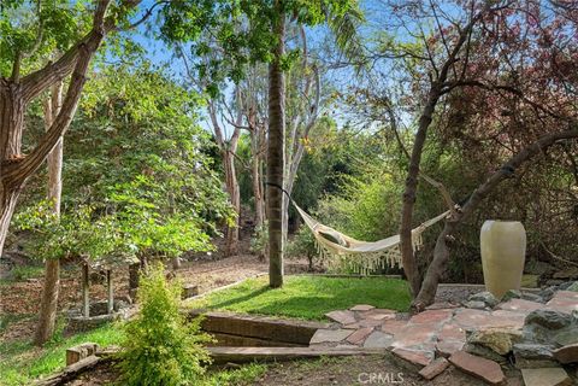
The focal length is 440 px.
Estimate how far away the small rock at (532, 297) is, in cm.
317.0
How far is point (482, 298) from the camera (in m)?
3.184
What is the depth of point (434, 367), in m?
2.154
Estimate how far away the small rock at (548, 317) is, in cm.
215.0
